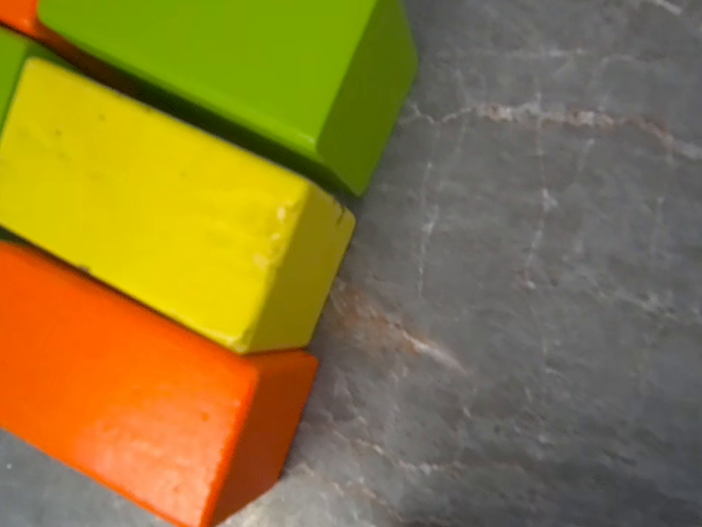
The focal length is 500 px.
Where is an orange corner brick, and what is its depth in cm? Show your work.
Location: (166, 415)
Edges: (88, 475), (150, 311)
Apparent size = √((150 − 88)² + (475 − 311)²) = 175 px
Real size ≈ 2.9 cm
Distance from the camera = focal length × real size / apparent size = 500 × 2.9 / 175 = 8.3 cm
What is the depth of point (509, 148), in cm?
10.5
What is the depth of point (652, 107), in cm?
10.0
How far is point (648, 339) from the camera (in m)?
0.099
